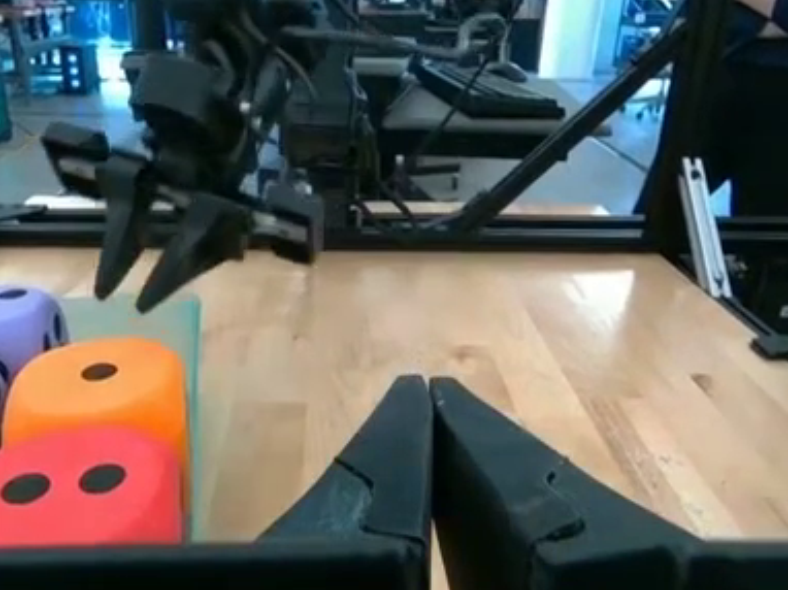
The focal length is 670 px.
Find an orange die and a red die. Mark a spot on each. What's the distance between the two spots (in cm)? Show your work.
Orange die: pixel (108, 380), depth ~ 31.2 cm
Red die: pixel (77, 485), depth ~ 24.3 cm
Offset in the image plane ~ 3.2 cm
Depth offset = 31.2 - 24.3 = 6.9 cm
Distance = sqrt(offset in the image plane**2 + depth offset**2) = sqrt(3.2**2 + 6.9**2) = 7.6 cm
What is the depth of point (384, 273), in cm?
64.8
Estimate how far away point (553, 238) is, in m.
0.714
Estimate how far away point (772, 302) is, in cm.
73.5
